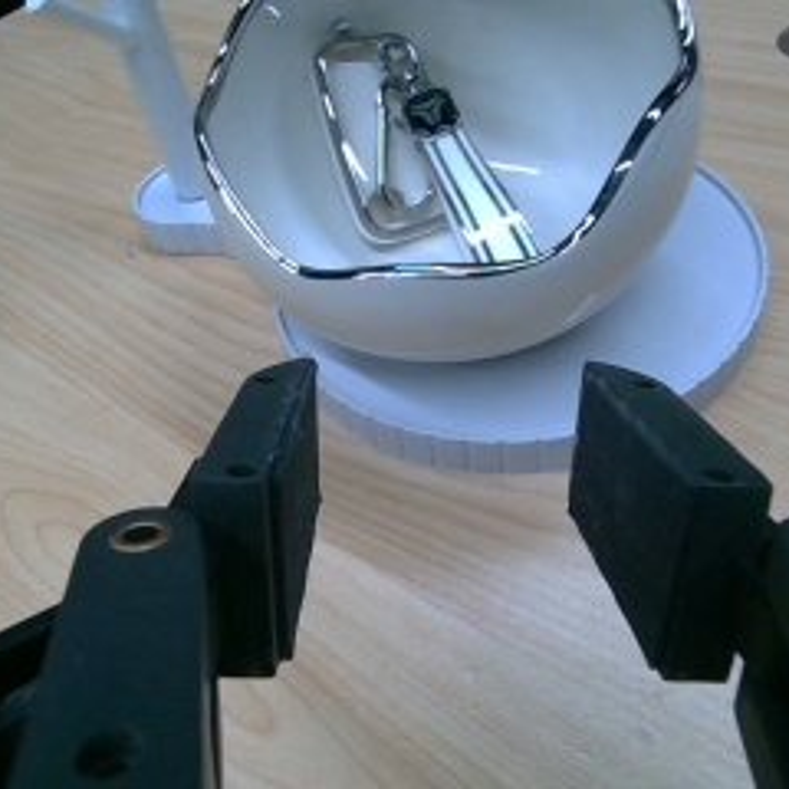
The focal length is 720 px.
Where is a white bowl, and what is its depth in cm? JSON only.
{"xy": [573, 73], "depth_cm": 22.9}
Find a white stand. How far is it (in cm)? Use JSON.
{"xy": [133, 37], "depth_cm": 25.3}
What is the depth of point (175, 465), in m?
0.23
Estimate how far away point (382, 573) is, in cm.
19.5
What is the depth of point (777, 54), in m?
0.33
